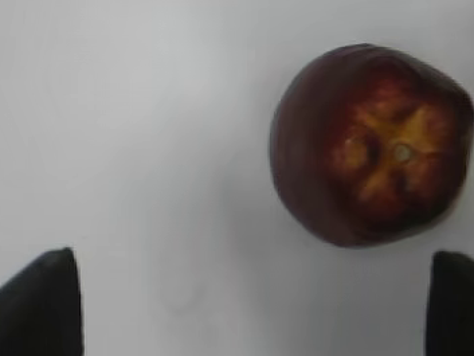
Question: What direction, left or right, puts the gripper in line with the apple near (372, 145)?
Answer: right

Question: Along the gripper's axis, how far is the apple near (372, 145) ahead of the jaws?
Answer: 9.1 centimeters

